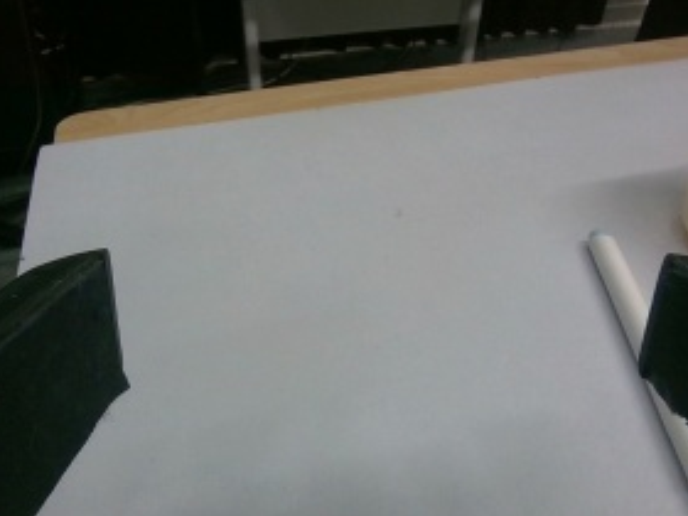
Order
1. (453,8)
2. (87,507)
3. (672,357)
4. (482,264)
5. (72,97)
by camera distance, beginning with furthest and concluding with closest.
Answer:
(453,8) > (72,97) > (482,264) > (87,507) > (672,357)

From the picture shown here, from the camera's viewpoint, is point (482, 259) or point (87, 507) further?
point (482, 259)

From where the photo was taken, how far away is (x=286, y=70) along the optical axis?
1.955 m

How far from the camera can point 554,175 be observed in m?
0.338

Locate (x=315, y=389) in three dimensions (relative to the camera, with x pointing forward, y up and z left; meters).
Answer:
(0.212, -0.052, 0.011)

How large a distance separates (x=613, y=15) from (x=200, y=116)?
2.655 meters

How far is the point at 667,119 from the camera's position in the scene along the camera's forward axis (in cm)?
40.5

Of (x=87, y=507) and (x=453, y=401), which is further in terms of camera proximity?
(x=453, y=401)

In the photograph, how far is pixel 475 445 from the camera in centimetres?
19.5

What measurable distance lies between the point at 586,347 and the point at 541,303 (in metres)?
0.029

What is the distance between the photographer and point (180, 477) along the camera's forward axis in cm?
18.3

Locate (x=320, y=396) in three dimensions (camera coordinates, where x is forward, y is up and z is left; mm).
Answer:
(210, -54, 9)

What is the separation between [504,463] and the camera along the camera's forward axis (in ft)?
0.623

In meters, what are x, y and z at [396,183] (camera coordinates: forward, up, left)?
(0.328, 0.046, -0.032)

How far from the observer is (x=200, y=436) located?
0.196 m

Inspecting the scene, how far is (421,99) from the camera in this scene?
16.71 inches

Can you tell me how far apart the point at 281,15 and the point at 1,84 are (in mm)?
824

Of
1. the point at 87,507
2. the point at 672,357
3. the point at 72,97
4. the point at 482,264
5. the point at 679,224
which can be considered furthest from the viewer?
the point at 72,97

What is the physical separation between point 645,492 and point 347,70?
201.1cm

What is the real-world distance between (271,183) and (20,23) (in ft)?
3.738

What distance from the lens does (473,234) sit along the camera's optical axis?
0.953 ft

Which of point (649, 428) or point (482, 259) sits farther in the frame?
point (482, 259)

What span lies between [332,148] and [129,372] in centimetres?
20.5
